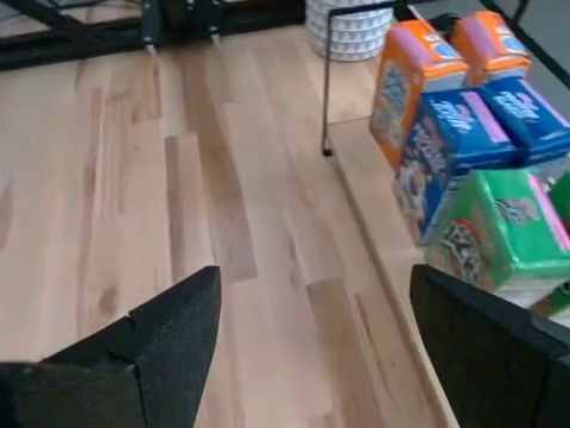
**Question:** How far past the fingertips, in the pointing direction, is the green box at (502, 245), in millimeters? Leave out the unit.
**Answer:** 108

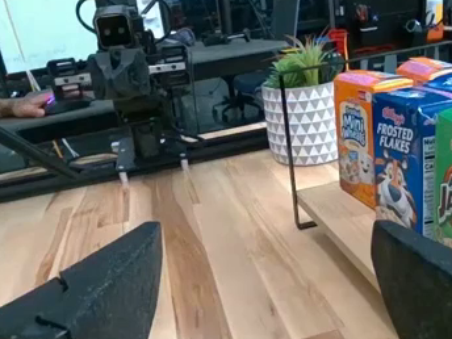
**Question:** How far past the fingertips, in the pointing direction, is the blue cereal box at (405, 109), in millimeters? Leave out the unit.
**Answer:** 206

